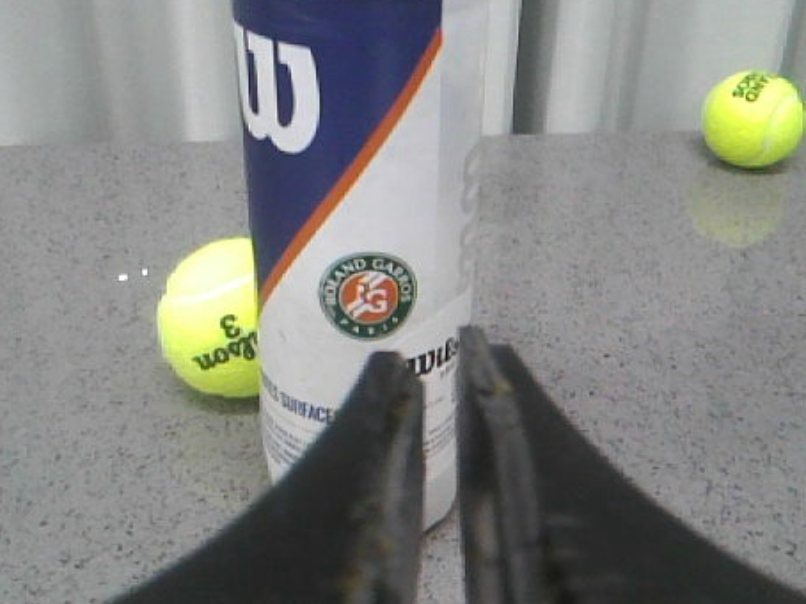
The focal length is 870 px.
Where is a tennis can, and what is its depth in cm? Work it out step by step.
Location: (357, 201)
Edge pixels: (249, 210), (472, 224)
Size in pixels = sqrt((472 - 249)^2 + (224 - 210)^2) = 223 px
Actual size: about 6.6 cm
Depth = focal length * actual size / size in pixels = 870 * 6.6 / 223 = 25.7 cm
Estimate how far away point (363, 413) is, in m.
0.099
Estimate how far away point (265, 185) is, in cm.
24.7
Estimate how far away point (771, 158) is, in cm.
60.1
